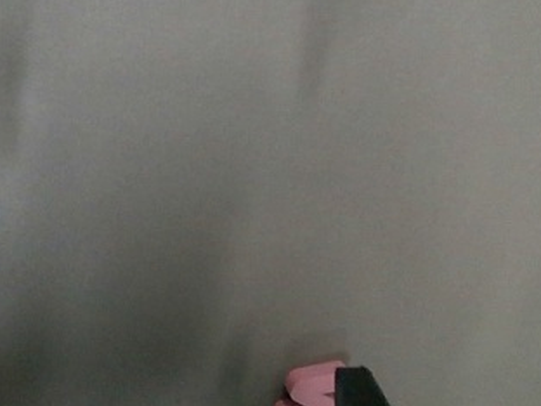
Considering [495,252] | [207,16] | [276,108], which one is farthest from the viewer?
[495,252]

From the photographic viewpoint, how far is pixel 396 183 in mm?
252

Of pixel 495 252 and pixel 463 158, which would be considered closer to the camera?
pixel 463 158

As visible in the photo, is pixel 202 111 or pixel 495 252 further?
pixel 495 252

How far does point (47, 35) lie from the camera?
0.191m

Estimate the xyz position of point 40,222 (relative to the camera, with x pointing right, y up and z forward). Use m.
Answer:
(-0.075, -0.007, 0.213)

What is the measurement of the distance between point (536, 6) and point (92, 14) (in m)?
0.154

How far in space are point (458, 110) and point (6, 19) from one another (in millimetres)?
158

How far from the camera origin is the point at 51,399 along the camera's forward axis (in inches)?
9.50

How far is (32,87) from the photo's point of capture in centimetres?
19.5

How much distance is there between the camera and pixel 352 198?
0.248m

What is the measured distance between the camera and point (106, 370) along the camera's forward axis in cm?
24.4

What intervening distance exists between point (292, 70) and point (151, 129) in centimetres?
5.0

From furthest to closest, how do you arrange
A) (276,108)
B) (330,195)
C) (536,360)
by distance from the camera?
1. (536,360)
2. (330,195)
3. (276,108)

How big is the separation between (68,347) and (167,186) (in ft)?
0.225

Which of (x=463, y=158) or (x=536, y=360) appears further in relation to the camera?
(x=536, y=360)

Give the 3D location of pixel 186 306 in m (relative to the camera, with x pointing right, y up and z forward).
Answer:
(-0.031, -0.037, 0.244)

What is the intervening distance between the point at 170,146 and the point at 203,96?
0.065 ft

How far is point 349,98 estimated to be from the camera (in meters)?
0.232

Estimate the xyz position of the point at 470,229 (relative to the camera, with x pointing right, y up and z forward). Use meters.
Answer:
(0.076, -0.010, 0.271)

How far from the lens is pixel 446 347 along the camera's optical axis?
29.1cm

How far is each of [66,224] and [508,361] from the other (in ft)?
0.649

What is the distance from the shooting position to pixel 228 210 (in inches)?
9.21
